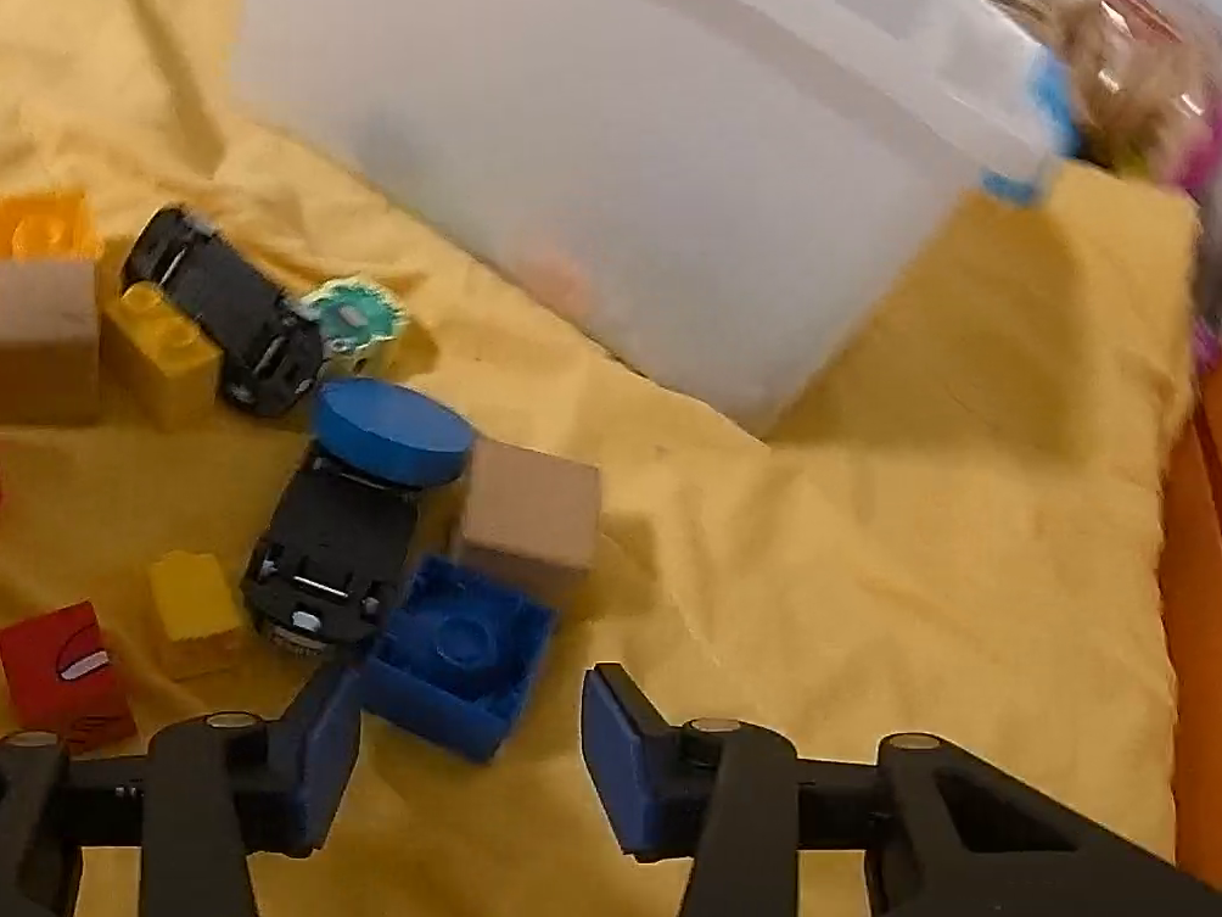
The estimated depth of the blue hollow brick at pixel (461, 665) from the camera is 171 mm.
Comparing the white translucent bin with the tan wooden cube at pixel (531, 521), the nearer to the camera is the tan wooden cube.
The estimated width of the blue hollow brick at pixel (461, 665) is 31 mm.
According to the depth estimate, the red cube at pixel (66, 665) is 142 mm from the camera.
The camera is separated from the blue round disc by 200 mm.
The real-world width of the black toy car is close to 30 mm.
